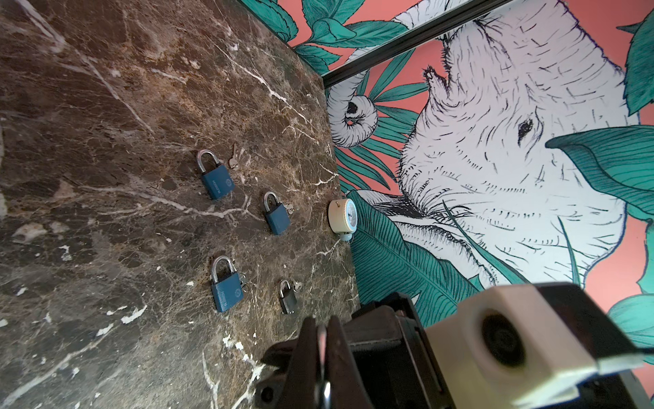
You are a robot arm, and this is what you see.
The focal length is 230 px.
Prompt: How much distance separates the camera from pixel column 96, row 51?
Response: 23.1cm

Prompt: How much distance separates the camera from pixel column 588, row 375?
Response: 7.4cm

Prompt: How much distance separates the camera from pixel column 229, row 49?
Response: 39.5cm

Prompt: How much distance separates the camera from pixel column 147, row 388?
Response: 22.1cm

